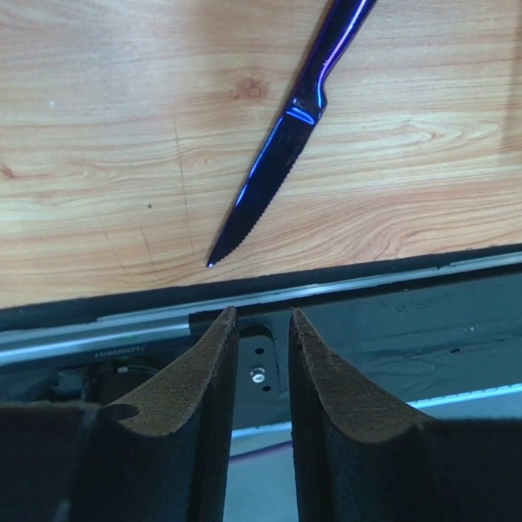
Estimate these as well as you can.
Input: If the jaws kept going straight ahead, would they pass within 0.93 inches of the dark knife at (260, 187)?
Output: No.
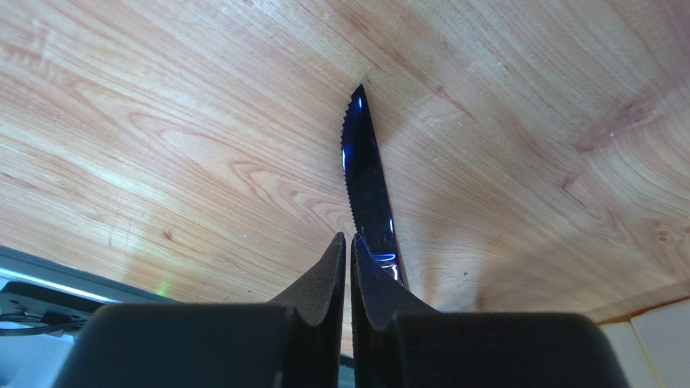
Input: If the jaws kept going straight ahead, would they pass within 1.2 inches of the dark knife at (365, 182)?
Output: Yes.
